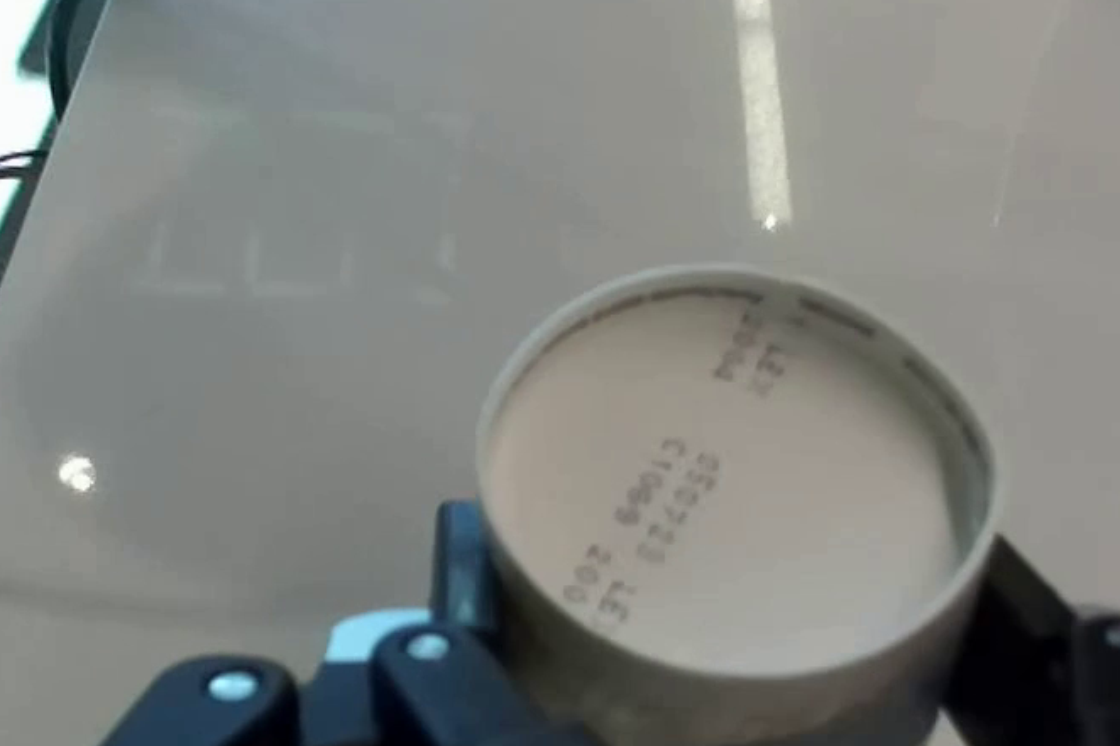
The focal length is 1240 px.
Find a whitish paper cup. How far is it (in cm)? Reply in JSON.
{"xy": [730, 491], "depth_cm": 14.7}
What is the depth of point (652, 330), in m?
0.159
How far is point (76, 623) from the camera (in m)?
0.283
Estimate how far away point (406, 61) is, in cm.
39.4
